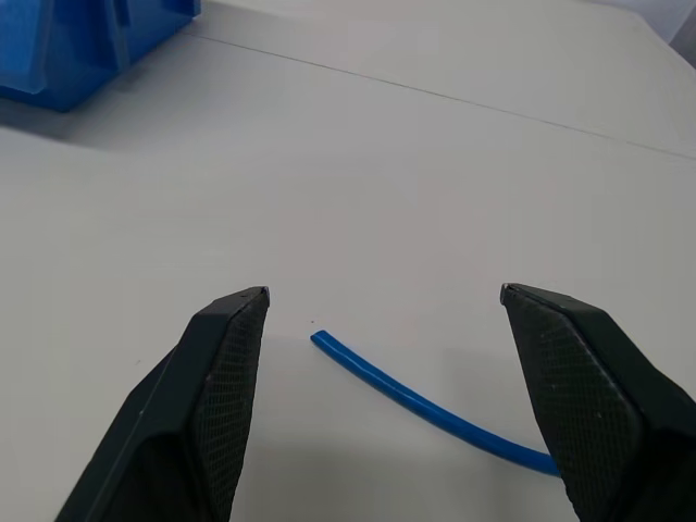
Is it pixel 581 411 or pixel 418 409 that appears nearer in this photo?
pixel 581 411

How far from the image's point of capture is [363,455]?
0.394 ft

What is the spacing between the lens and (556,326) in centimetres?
7.7

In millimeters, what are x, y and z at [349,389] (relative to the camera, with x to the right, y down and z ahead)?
(2, 40, 134)

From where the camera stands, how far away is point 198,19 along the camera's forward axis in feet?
0.989

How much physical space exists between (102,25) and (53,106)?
0.043m

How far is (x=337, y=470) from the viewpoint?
0.114 m

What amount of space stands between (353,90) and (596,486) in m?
0.252

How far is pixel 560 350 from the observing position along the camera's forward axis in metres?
0.076

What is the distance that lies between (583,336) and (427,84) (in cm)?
26.5

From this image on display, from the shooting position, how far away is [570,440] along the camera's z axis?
0.238 ft

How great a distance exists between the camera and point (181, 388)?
0.203 ft

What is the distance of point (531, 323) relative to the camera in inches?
3.47

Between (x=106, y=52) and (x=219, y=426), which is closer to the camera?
(x=219, y=426)

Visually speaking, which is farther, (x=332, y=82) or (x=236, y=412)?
(x=332, y=82)

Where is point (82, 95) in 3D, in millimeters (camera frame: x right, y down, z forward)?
(-127, -81, 206)

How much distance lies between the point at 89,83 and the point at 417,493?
227 millimetres

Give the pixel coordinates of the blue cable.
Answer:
[430, 407]
